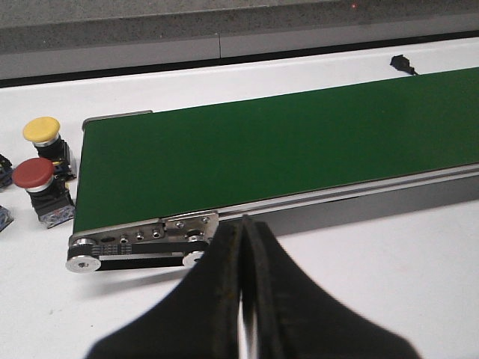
If the robot turns its camera a little to the right, does the yellow button @ column 40, row 130 move toward the middle of the view?
no
Would a gripper starting at the left edge of the image have more or less risk of hitting the red button @ column 34, row 172 than one at the right edge?
more
With x growing to the right, is centre_x minus the red button @ column 34, row 172's x greater than zero?
yes
